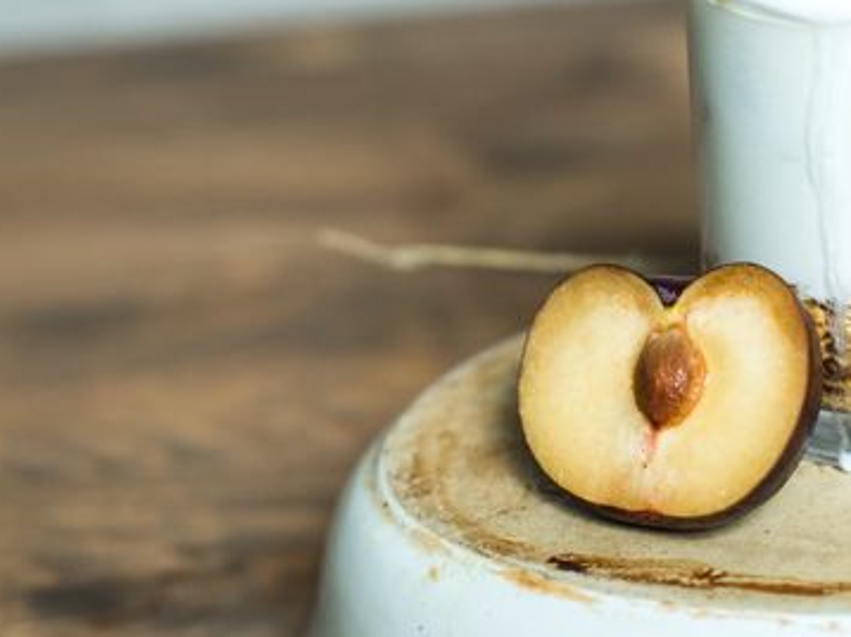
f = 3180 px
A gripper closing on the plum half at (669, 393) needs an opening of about 4.8 centimeters.
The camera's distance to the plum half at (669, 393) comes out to 50.3 centimeters.
